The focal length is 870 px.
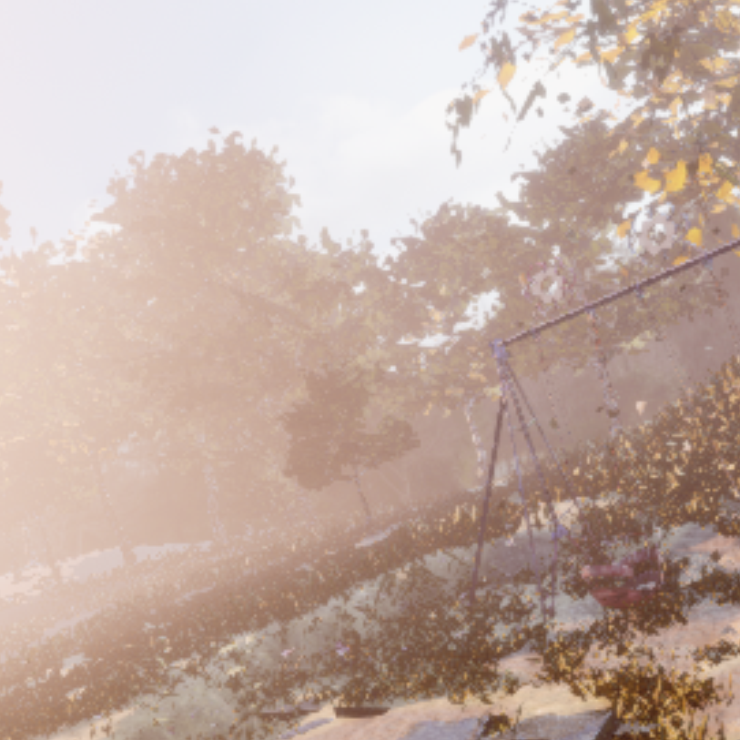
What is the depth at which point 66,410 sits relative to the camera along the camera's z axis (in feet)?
239

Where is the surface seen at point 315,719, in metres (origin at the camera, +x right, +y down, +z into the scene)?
(-1.11, 7.07, 16.58)

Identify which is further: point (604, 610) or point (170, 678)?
point (170, 678)

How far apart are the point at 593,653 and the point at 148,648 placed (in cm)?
1692

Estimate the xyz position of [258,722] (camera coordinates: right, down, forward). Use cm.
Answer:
(-244, 769, 1784)

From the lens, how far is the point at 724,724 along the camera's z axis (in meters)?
10.4

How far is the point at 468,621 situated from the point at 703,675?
9188 millimetres

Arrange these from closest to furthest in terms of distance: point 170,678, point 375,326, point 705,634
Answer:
point 705,634 → point 170,678 → point 375,326

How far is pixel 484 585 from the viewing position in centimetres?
2510

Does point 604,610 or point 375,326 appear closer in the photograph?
point 604,610

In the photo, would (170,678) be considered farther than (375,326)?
No

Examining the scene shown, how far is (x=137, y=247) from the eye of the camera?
7627 cm

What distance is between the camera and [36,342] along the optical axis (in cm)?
6667

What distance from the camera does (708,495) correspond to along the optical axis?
25480mm

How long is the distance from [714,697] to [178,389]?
52.0 meters

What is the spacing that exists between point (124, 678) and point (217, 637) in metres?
4.49

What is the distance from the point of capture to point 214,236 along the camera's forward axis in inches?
2287

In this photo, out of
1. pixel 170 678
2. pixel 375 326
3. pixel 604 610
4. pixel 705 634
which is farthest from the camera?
pixel 375 326

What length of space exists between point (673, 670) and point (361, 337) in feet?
150

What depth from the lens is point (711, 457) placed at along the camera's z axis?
29.0 meters

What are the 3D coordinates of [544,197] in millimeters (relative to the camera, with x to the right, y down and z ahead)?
(10290, -9672, 55119)

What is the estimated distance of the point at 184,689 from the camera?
18.7 meters

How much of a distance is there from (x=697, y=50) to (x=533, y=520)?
26.2 m
